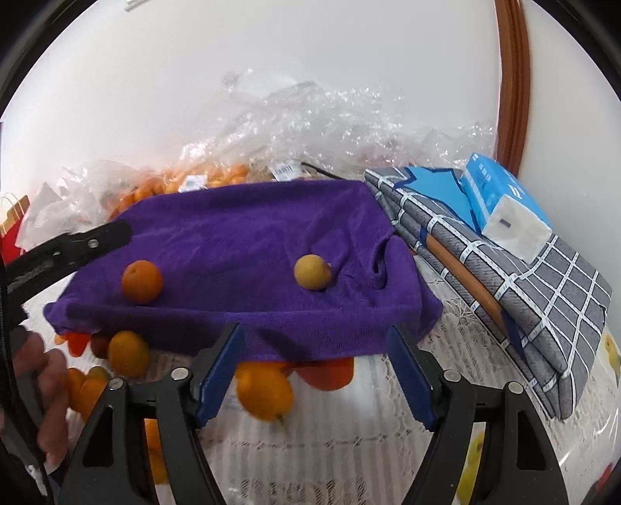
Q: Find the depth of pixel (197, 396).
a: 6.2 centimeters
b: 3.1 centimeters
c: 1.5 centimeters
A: a: 6.2 centimeters
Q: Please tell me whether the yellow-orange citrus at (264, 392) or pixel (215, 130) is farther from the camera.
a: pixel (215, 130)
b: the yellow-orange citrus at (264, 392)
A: a: pixel (215, 130)
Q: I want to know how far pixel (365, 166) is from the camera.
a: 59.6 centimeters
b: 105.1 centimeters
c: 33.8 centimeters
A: c: 33.8 centimeters
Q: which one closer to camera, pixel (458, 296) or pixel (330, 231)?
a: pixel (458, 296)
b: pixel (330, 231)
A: a: pixel (458, 296)
